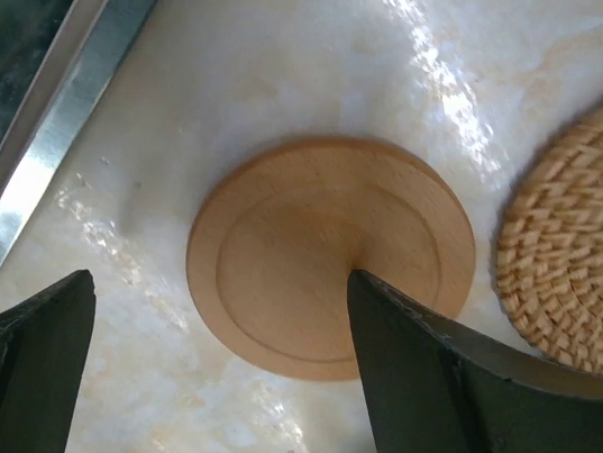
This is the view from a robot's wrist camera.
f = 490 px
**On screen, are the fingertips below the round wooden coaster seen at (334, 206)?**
yes

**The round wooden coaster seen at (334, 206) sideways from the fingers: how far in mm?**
33 millimetres to the right

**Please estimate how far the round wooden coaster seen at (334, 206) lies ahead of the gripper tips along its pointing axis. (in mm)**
approx. 13 millimetres

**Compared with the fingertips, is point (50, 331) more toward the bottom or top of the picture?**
bottom

